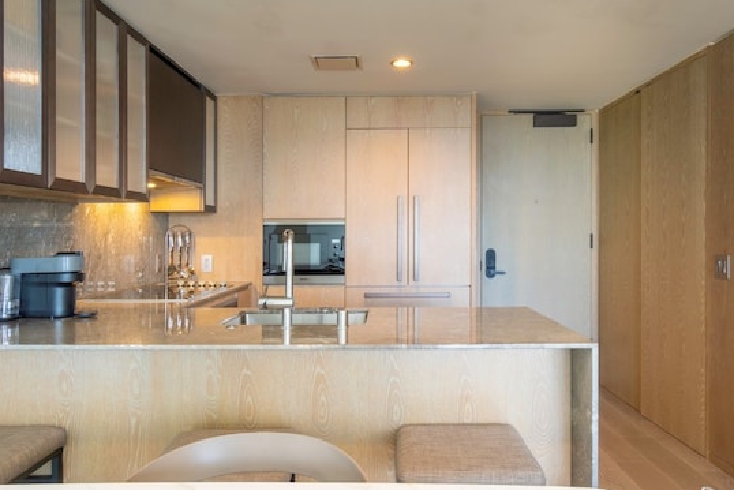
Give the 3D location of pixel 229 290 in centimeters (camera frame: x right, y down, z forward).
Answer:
(-89, 29, 357)

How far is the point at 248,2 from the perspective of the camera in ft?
7.81

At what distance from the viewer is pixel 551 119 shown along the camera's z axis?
4582 mm

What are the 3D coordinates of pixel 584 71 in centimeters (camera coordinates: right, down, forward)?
(136, -108, 346)

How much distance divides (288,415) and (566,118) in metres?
3.69

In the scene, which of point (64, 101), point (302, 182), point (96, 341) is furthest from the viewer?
point (302, 182)

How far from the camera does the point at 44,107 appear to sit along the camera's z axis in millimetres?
1969

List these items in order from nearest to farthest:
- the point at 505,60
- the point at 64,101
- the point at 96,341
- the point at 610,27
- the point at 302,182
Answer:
the point at 96,341, the point at 64,101, the point at 610,27, the point at 505,60, the point at 302,182

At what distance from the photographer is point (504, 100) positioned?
13.8 feet

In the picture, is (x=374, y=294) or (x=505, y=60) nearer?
(x=505, y=60)

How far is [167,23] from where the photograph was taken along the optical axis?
2628 mm

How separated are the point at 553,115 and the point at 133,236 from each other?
3.38 meters

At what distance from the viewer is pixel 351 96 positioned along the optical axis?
3958 mm

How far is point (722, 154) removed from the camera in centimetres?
289

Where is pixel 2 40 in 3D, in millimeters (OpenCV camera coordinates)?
(-1175, -659, 1752)

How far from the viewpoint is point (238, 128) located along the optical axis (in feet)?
13.0

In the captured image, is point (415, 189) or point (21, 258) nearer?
point (21, 258)

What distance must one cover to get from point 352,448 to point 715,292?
2236mm

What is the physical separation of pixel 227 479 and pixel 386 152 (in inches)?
111

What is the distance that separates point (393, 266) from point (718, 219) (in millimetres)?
1978

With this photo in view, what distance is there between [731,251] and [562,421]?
5.14 ft

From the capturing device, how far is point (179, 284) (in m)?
3.52
